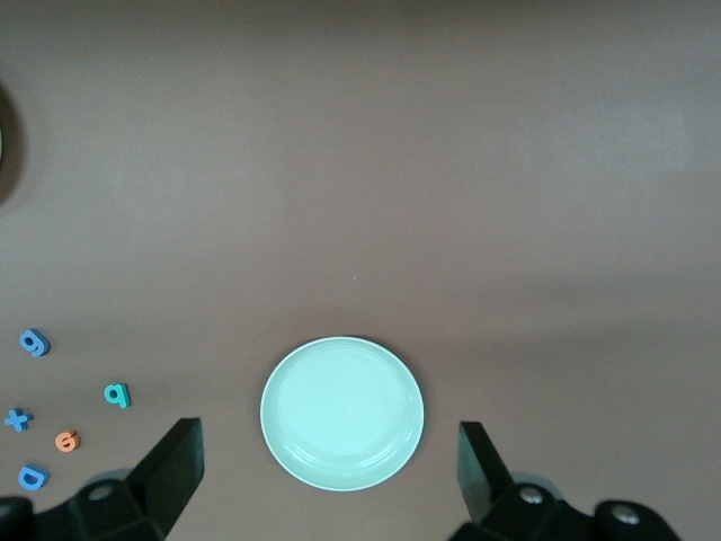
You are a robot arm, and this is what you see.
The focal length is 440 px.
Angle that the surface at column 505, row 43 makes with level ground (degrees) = 0 deg
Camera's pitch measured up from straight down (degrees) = 7 deg
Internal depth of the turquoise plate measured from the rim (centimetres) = 1.7 cm
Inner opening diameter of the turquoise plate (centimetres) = 18.7 cm
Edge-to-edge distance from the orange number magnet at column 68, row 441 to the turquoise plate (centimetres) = 24.7 cm
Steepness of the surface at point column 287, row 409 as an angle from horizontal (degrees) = 9 deg
